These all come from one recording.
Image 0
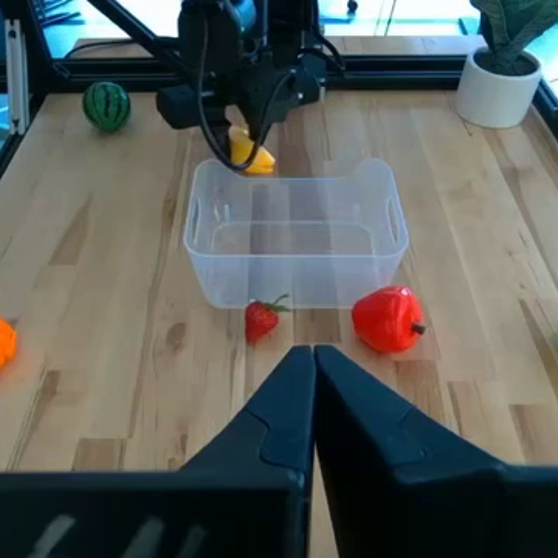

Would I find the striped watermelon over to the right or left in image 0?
left
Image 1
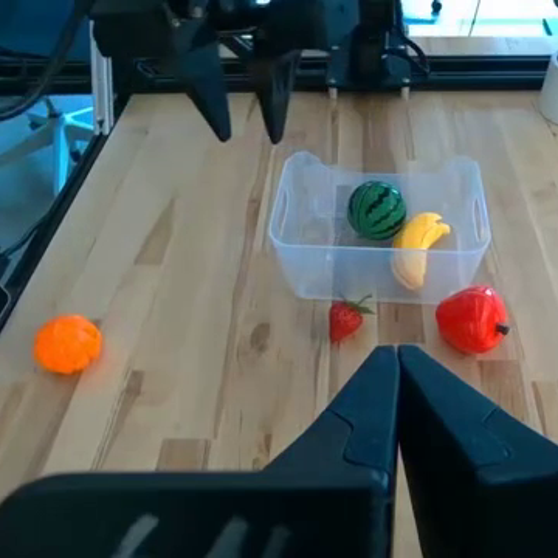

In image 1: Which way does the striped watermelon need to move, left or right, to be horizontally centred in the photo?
left
